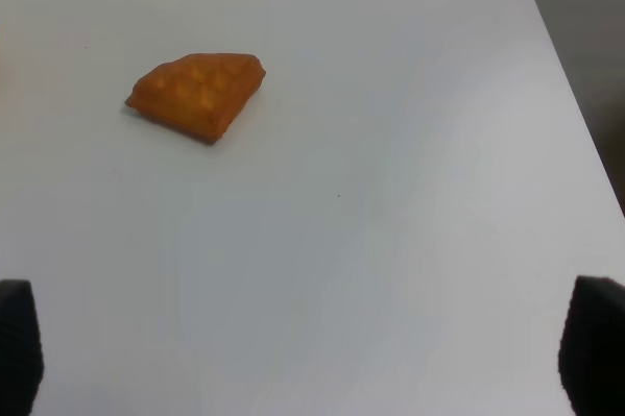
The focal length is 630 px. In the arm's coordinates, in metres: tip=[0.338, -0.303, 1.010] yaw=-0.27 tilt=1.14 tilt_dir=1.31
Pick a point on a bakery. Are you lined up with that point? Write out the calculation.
Bakery: pixel (198, 96)
Spot straight below the gripper: below the picture
Error right in the picture ≈ -0.069 m
Error up in the picture ≈ 0.315 m
Picture right, in the arm's axes = (cos(yaw), sin(yaw)) = (cos(-0.27), sin(-0.27)) = (0.964, -0.267)
Picture up, in the arm's axes = (-sin(yaw), cos(yaw)) = (0.267, 0.964)
Move = error right × picture right + error up × picture up = -0.069 × (0.964, -0.267) + 0.315 × (0.267, 0.964) = (0.018, 0.322) m
Goal = tip + move = (0.338, -0.303) + (0.018, 0.322) = (0.356, 0.019) m
Length of the move = √(0.018² + 0.322²) = 0.323 m
Lined up (within 0.02 m)? 0.323 ≥ 0.02, so no
